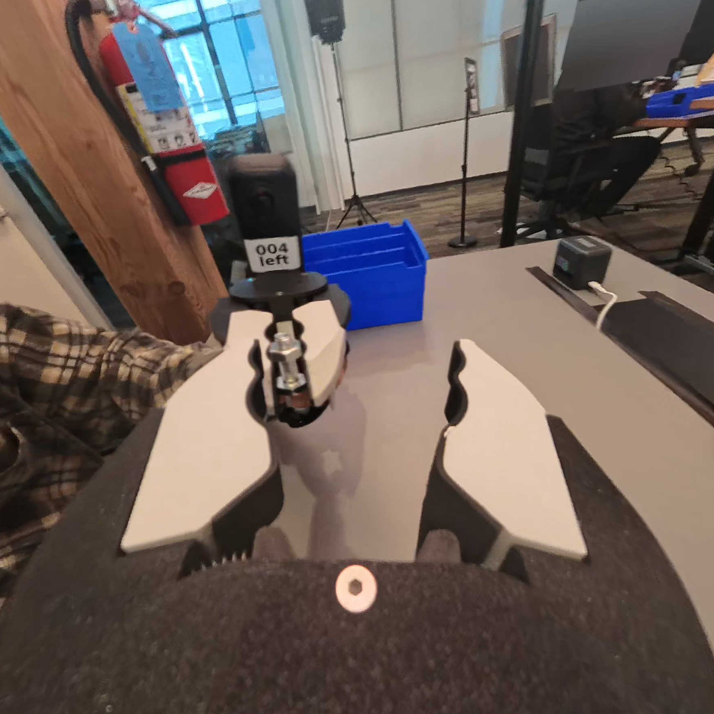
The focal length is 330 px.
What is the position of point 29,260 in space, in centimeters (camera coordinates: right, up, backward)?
(-175.2, 51.6, -177.0)

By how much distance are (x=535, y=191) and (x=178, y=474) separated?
2.602 meters

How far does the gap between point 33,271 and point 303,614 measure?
2.508 meters

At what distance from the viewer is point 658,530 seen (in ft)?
0.768

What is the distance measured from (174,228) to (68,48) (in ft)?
0.941

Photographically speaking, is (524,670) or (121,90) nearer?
(524,670)

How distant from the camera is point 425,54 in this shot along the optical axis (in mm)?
3951

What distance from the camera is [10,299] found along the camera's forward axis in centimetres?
167.6

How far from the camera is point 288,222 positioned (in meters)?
0.238

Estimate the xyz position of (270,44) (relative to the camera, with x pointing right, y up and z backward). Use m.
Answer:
(-0.951, 3.448, -3.669)

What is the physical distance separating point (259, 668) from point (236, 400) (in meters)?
0.060

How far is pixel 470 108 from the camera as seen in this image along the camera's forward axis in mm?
2251

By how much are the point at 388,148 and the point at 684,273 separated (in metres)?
3.705

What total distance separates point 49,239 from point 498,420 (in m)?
2.549

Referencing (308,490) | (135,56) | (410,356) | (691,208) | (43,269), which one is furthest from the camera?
(691,208)

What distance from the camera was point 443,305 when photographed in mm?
541

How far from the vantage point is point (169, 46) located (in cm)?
374.4

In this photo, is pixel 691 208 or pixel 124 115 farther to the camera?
pixel 691 208

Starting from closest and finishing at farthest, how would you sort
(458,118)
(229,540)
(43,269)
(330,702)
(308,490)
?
1. (330,702)
2. (229,540)
3. (308,490)
4. (43,269)
5. (458,118)

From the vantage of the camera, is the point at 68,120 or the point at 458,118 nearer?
the point at 68,120

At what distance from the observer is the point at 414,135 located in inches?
170.05

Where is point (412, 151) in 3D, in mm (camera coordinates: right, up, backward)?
(741, 2745, -4413)

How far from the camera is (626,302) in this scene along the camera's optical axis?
468mm
